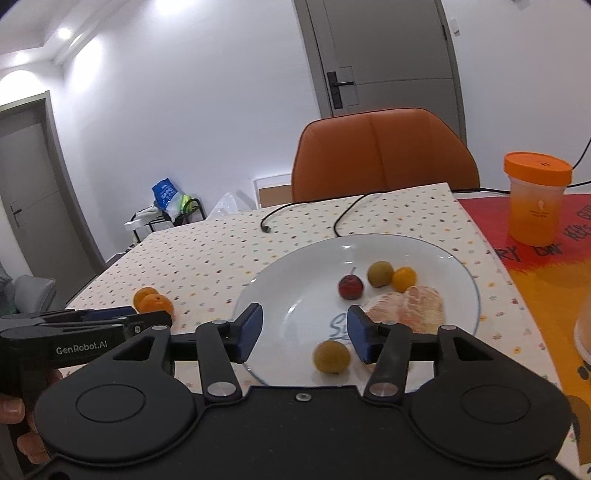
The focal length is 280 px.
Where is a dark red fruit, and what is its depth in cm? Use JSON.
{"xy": [351, 287], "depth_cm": 26.0}
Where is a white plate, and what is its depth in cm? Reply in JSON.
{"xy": [296, 288], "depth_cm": 28.4}
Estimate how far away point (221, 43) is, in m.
1.401
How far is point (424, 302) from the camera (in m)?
0.211
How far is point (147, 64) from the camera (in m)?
1.512
